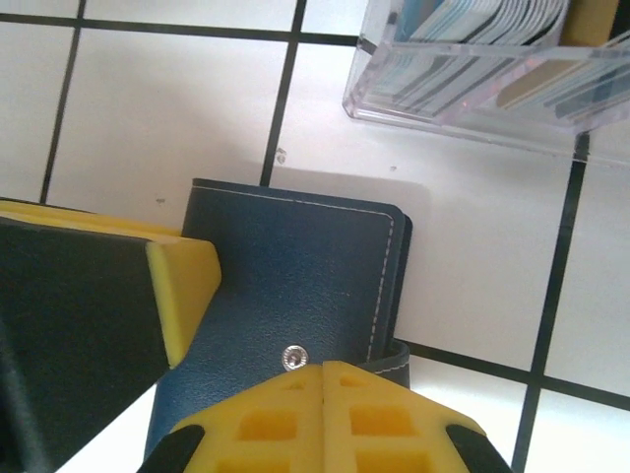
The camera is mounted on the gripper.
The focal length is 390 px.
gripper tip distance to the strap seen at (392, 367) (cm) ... 2.7
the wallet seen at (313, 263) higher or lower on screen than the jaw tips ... higher
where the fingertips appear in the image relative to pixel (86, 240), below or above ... below
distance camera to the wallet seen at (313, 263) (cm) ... 12.3
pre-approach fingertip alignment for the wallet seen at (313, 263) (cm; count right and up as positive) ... [-0.3, 1.1]
